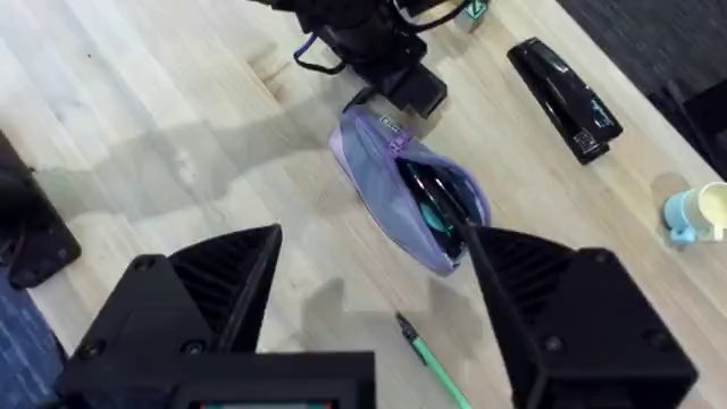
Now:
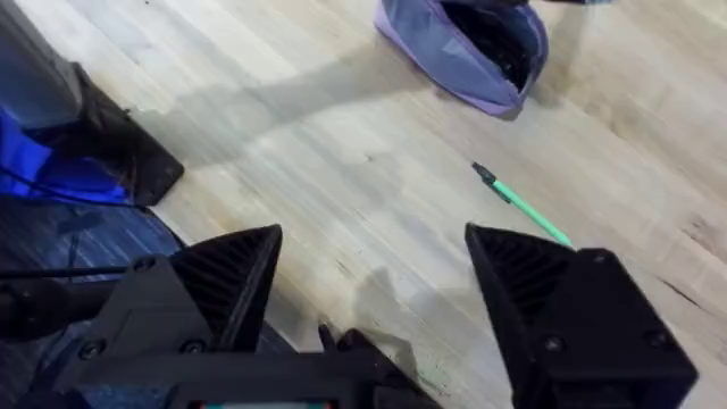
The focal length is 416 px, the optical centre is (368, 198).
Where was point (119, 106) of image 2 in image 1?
[24, 163]
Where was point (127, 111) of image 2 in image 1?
[32, 172]
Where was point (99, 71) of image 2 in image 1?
[11, 116]
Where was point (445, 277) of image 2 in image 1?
out of view
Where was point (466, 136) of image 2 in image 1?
[396, 283]
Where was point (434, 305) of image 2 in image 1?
out of view
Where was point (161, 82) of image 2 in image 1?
[82, 147]
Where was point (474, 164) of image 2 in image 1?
[399, 315]
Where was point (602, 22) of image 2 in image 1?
[547, 197]
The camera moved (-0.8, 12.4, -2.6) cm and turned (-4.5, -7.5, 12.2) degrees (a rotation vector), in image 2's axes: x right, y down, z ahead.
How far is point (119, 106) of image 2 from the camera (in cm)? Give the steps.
Match in image 1: (24, 163)
Lens distortion: small
Corrected for the turn = (24, 163) rotated by (4.5, 7.5, -12.2) degrees = (103, 197)
Disparity in y = 197 - 106 = 91 px
Pixels from centre = 197 - 198 = -1 px
Depth = (focal length · move down - pixels from centre · move ahead) / disparity = (416 · 12.4 - (-1) · (-2.6)) / 91 = (5158.4 - 2.6) / 91 = 5155.8 / 91 = 56.7 cm
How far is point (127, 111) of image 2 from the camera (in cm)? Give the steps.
Match in image 1: (32, 172)
Lens distortion: small
Corrected for the turn = (32, 172) rotated by (4.5, 7.5, -12.2) degrees = (112, 203)
Disparity in y = 203 - 111 = 92 px
Pixels from centre = 203 - 198 = 5 px
Depth = (focal length · move down - pixels from centre · move ahead) / disparity = (416 · 12.4 - 5 · (-2.6)) / 92 = (5158.4 - (-13)) / 92 = 5171.4 / 92 = 56.2 cm
